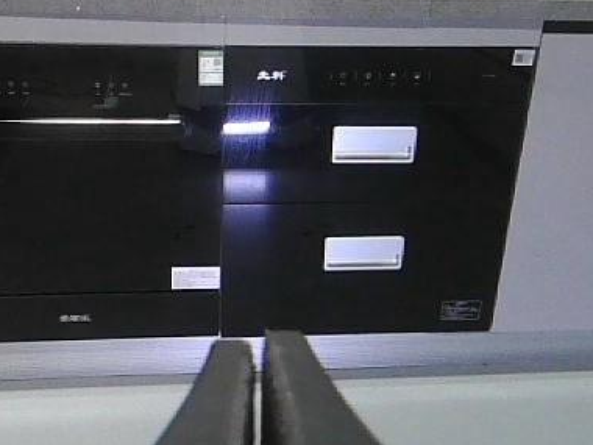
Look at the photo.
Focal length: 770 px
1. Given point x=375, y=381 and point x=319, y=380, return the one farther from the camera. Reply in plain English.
Looking at point x=375, y=381 and point x=319, y=380, the one further back is point x=375, y=381.
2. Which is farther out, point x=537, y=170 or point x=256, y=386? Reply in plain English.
Between point x=537, y=170 and point x=256, y=386, the greater distance from the camera belongs to point x=537, y=170.
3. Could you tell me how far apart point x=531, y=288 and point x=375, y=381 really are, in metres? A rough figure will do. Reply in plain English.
Point x=531, y=288 and point x=375, y=381 sit about 0.4 metres from each other.
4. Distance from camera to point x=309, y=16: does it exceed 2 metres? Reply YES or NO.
NO.
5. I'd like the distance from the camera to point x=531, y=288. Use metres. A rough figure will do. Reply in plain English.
Seen from the camera, point x=531, y=288 lies at a depth of 1.7 metres.
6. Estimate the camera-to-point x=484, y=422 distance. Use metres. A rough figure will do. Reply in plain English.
From the lens, point x=484, y=422 is about 1.6 metres away.
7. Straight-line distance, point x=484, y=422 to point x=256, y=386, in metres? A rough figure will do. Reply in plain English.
The distance from point x=484, y=422 to point x=256, y=386 is 1.6 metres.
